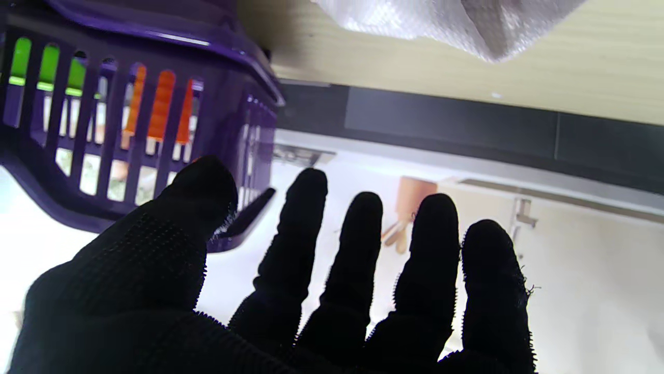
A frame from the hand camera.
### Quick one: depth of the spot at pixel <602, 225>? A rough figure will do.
Roughly 466 mm.

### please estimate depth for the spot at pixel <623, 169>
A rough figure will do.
Roughly 460 mm.

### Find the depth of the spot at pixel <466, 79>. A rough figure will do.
Roughly 354 mm.

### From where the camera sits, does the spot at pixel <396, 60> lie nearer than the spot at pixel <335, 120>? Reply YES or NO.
YES.

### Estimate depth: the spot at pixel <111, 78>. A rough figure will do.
Roughly 200 mm.

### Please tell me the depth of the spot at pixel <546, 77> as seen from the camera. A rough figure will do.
Roughly 296 mm.

